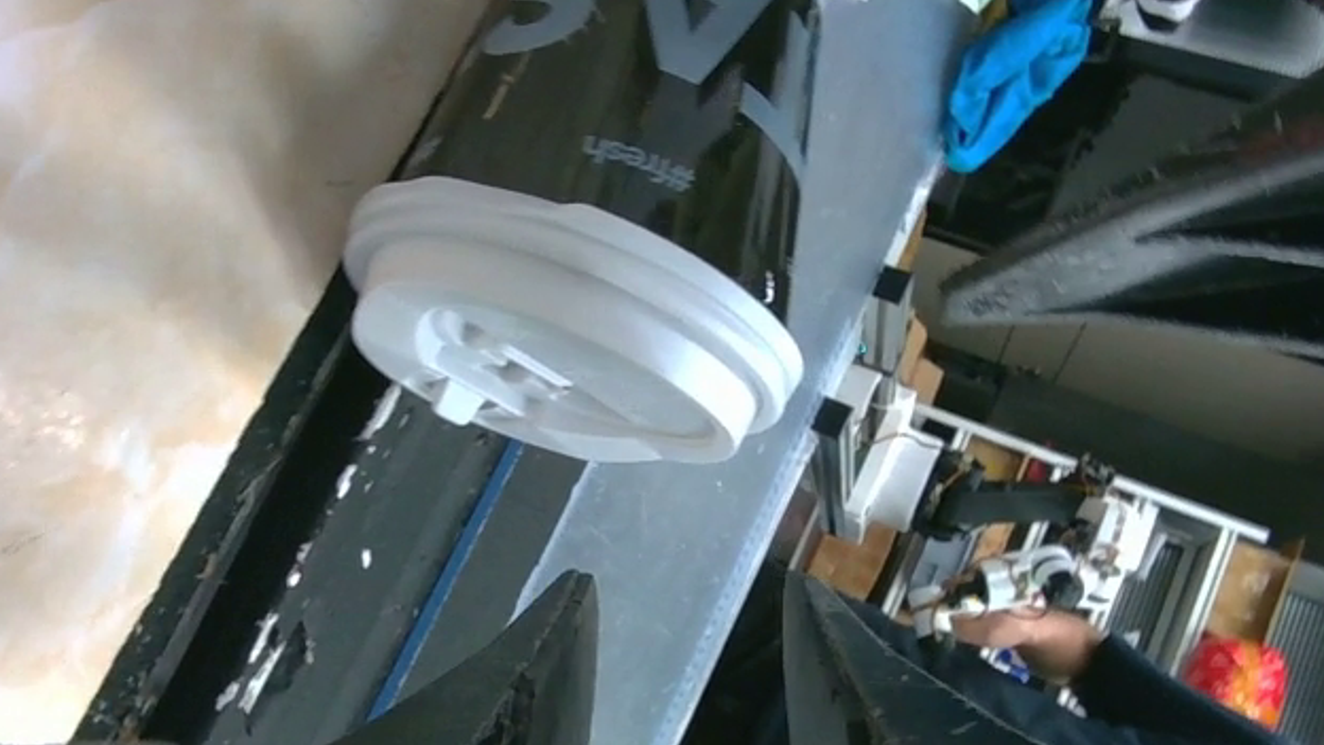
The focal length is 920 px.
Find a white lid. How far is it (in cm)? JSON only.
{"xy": [569, 334], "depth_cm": 14.8}
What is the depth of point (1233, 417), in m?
4.15
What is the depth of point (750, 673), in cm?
101.3
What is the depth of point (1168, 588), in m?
3.65
